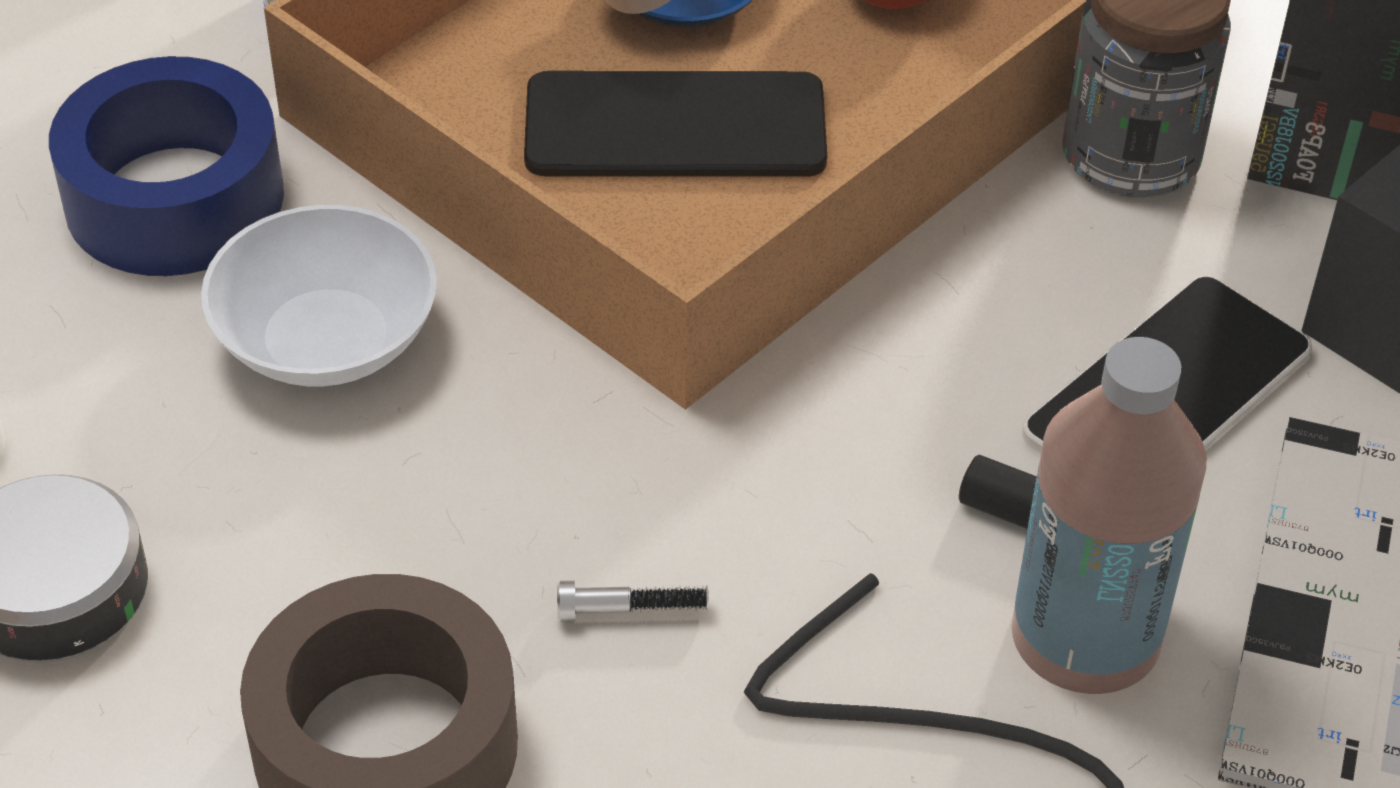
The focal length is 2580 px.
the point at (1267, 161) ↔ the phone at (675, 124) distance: 1.0 ft
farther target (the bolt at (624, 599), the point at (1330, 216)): The point at (1330, 216)
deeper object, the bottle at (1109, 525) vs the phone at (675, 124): The phone
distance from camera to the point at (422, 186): 4.3 ft
